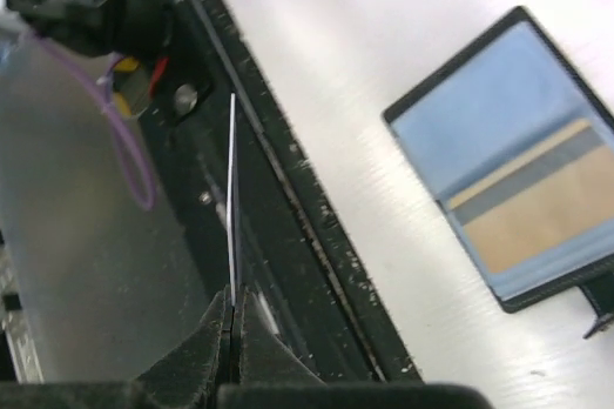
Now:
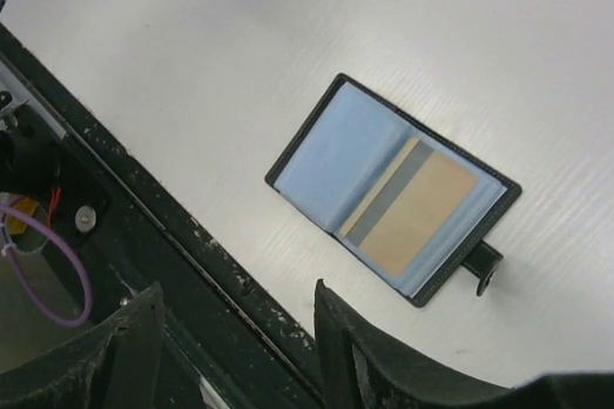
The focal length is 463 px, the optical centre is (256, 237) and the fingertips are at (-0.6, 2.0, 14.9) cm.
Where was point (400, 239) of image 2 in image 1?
[516, 234]
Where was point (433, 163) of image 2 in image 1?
[595, 160]
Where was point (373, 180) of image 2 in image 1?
[510, 157]
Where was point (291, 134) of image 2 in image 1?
[431, 70]
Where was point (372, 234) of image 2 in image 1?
[484, 218]
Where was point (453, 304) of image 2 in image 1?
[551, 324]
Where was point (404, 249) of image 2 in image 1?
[516, 247]
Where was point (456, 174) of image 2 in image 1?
out of view
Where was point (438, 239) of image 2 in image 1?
[563, 250]
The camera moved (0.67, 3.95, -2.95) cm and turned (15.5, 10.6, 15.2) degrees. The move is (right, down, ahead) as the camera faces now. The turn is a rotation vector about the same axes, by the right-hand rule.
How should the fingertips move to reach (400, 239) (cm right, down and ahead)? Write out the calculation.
Match in image 1: (516, 234)
Lens distortion: small
Corrected for the turn = (516, 234) rotated by (-15.5, -10.6, -15.2) degrees = (423, 302)
Parallax in y = 302 - 239 = 63 px
Pixels from centre = 302 - 237 = 65 px
Depth = (focal length * move down - pixels from centre * move ahead) / parallax = (463 * 3.95 - 65 * (-2.95)) / 63 = (1828.85 - (-191.75)) / 63 = 2020.6 / 63 = 32.1 cm
Right of the camera = (x - centre x) * depth / focal length = (400 - 256) * 32.1 / 463 = 10.0 cm
Down from the camera = (y - centre y) * depth / focal length = (239 - 237) * 32.1 / 463 = 0.1 cm
From the fingertips = (right, down, depth) - fingertips = (10.0, 0.1, 32.1) - (-0.6, 2.0, 14.9) = (10.6, -1.9, 17.2) cm
Between the fingers? no
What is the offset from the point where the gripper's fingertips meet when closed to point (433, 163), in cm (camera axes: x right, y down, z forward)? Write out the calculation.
Match in image 1: (595, 160)
Lens distortion: small
Corrected for the turn = (595, 160) rotated by (-15.5, -10.6, -15.2) degrees = (460, 222)
Parallax in y = 222 - 163 = 59 px
Pixels from centre = 222 - 237 = -15 px
Depth = (focal length * move down - pixels from centre * move ahead) / parallax = (463 * 3.95 - (-15) * (-2.95)) / 59 = (1828.85 - 44.25) / 59 = 1784.6 / 59 = 30.2 cm
Right of the camera = (x - centre x) * depth / focal length = (433 - 256) * 30.2 / 463 = 11.5 cm
Down from the camera = (y - centre y) * depth / focal length = (163 - 237) * 30.2 / 463 = -4.8 cm
From the fingertips = (right, down, depth) - fingertips = (11.5, -4.8, 30.2) - (-0.6, 2.0, 14.9) = (12.1, -6.8, 15.3) cm
Between the fingers? no
